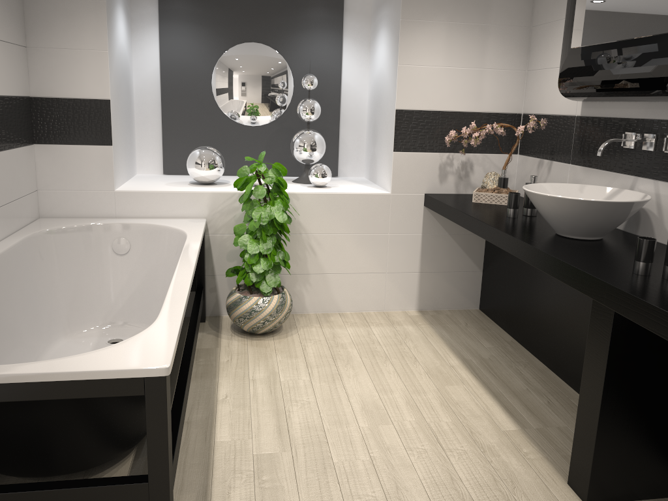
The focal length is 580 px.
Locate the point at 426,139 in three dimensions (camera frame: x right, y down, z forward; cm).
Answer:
(62, -61, 388)

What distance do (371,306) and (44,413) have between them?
8.39 ft

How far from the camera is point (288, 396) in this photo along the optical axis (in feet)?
9.38

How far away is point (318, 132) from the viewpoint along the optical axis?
456 cm

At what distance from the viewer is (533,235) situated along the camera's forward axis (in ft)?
8.96

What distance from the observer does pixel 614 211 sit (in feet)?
8.20

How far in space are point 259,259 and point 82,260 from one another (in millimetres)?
1052

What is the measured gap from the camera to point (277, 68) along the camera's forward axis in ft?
14.4

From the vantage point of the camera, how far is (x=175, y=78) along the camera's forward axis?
14.1 feet

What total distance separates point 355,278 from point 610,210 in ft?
6.18

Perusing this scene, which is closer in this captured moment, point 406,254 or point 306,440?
point 306,440

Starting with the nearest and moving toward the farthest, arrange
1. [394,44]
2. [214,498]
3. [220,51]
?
[214,498] → [394,44] → [220,51]

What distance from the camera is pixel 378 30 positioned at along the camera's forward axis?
4.25 m

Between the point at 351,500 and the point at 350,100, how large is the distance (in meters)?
3.18

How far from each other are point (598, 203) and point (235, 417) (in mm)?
1869

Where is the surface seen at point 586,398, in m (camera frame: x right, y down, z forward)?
(0.93, 0.62, 2.14)

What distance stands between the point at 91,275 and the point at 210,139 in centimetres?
145

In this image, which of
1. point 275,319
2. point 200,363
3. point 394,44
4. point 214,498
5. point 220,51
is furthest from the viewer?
point 220,51

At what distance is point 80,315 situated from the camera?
345cm

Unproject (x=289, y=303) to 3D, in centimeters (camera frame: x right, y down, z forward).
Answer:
(-28, 44, 359)

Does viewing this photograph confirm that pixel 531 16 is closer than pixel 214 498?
No

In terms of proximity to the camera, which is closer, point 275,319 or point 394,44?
point 275,319

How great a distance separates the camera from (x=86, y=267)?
3.47 meters
